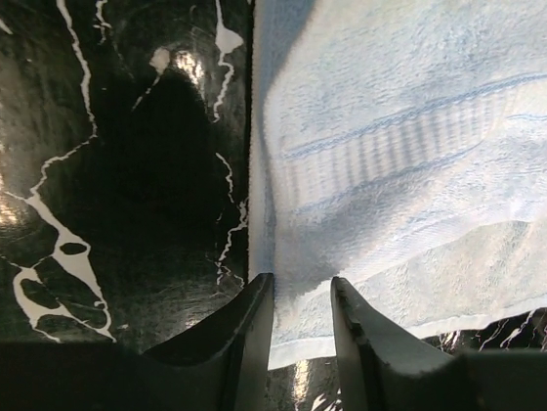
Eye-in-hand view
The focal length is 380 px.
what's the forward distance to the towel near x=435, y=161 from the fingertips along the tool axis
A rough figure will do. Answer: approximately 2 inches
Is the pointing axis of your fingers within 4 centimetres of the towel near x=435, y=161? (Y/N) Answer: N
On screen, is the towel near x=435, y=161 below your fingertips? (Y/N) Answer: N
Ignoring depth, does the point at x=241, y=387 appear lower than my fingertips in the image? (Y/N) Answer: Y
